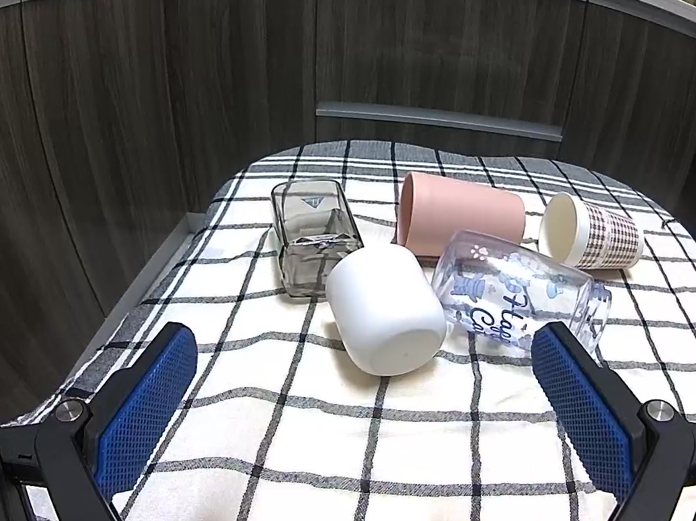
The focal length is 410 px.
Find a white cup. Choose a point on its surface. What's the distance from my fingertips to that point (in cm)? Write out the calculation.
Where the fingertips would meet: pixel (364, 315), depth ~ 13.1 cm
White cup: pixel (388, 315), depth ~ 22.6 cm
Ahead = object depth - fingertip depth = 22.6 - 13.1 = 9.5 cm
Right of the fingertips ~ 1.4 cm
Down from the fingertips ~ 2.5 cm
Straight-line distance = sqrt(ahead**2 + right**2 + down**2) = sqrt(9.5**2 + 1.4**2 + 2.5**2) = 9.9 cm
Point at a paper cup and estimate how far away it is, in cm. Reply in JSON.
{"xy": [583, 234], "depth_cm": 31.8}
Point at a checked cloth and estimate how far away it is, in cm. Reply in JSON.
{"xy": [311, 488], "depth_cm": 18.1}
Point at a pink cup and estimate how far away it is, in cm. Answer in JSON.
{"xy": [436, 207], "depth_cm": 33.2}
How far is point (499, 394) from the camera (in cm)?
24.0
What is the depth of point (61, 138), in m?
0.569
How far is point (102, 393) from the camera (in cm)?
6.9
